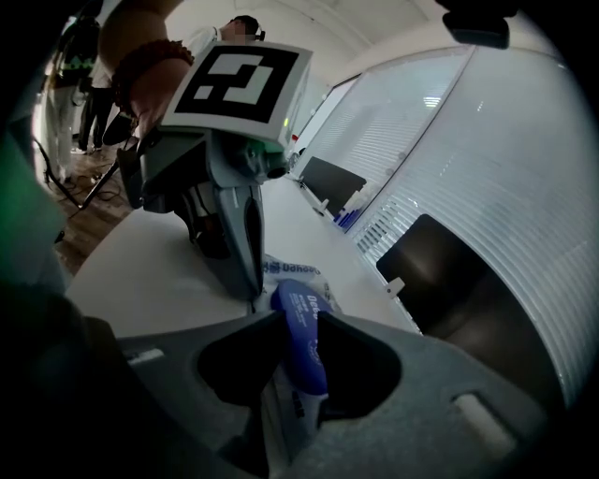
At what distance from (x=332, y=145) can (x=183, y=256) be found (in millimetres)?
1178

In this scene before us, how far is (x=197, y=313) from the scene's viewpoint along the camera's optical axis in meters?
0.10

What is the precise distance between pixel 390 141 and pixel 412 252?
54.9cm

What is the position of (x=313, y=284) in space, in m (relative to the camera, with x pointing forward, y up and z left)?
(0.177, -0.059, -0.015)

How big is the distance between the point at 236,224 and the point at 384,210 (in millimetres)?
551

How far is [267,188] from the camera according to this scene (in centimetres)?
49.0

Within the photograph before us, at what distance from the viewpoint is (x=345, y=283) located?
0.28 meters

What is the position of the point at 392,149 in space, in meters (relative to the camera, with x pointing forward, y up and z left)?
(0.518, 0.415, -0.421)

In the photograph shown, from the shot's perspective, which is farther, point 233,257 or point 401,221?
point 401,221

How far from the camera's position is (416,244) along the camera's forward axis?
341 millimetres

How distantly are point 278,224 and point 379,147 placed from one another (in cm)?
67.4

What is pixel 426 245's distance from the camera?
31.8 centimetres

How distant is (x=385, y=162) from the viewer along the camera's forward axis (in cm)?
54.2

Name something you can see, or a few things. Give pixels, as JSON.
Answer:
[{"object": "blue lid", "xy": [302, 336]}]

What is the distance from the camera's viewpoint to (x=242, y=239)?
11.6 centimetres

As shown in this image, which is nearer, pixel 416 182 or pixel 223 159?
pixel 223 159

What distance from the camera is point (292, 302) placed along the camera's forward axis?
0.392 feet

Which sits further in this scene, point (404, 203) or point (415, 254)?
point (404, 203)
